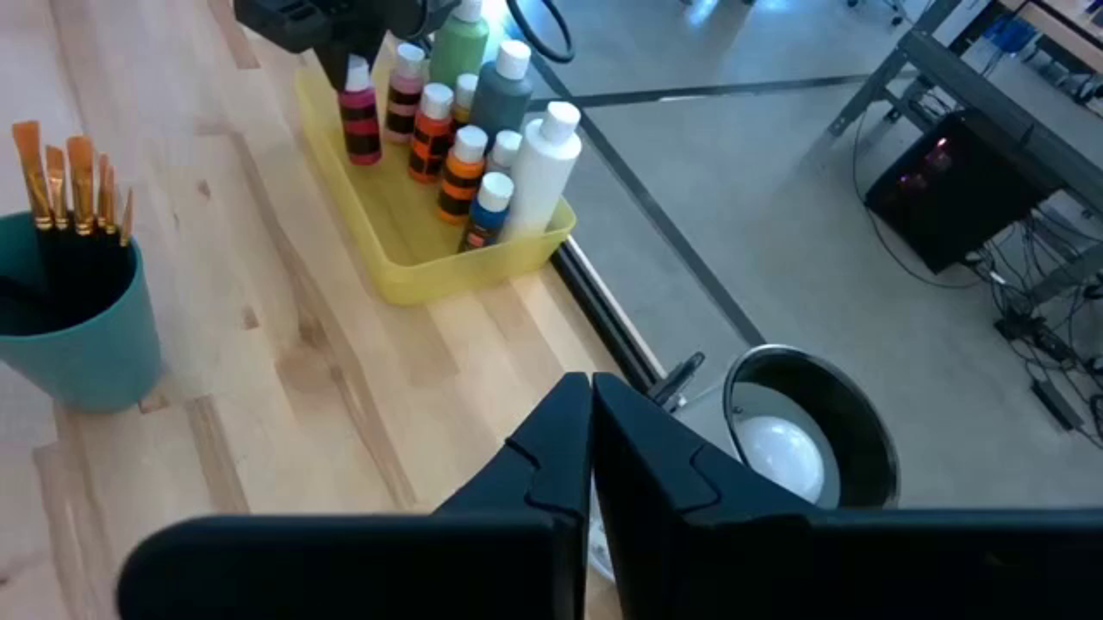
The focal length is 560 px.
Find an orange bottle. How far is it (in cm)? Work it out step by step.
Location: (431, 143)
Edge pixels: (421, 182), (444, 84)
Size in pixels = sqrt((444 - 421)^2 + (182 - 84)^2) = 101 px
Physical size: about 10.2 cm
Distance = focal length * physical size / size in pixels = 560 * 10.2 / 101 = 56.6 cm
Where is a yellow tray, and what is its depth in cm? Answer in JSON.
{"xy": [407, 241], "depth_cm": 53.0}
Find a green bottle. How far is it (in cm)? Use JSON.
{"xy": [466, 31], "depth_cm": 51.6}
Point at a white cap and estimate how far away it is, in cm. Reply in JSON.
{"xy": [514, 52], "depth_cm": 47.1}
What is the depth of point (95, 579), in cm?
32.1
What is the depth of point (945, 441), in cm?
181.8
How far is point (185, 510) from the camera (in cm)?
35.3
